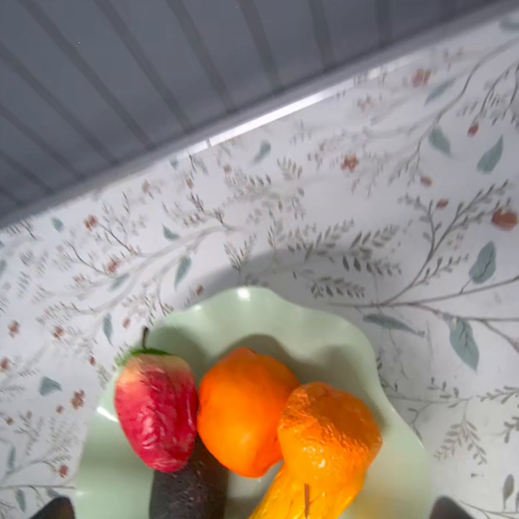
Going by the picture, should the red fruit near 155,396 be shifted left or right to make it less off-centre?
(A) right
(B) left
A
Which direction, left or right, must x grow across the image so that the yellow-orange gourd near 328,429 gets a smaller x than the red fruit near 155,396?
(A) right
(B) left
B
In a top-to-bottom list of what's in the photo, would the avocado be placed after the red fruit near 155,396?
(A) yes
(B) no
A
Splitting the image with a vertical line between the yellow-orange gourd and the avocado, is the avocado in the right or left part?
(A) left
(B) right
A
